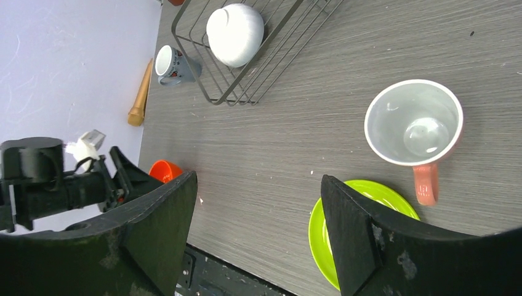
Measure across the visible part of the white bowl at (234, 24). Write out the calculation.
Real size ≈ 10.2 cm
Edges: (207, 35), (263, 35)
Size in the image = 263 − 207 = 56 px
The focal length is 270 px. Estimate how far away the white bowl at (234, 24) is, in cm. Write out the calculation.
Distance from the camera = focal length × real size ÷ size in the image = 270 × 10.2 ÷ 56 = 49.2 cm
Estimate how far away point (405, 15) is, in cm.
35.6
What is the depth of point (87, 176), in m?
0.435
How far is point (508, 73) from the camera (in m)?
0.282
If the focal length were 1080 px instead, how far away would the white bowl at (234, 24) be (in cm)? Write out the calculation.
Distance from the camera = focal length × real size ÷ size in the image = 1080 × 10.2 ÷ 56 = 196.7 cm
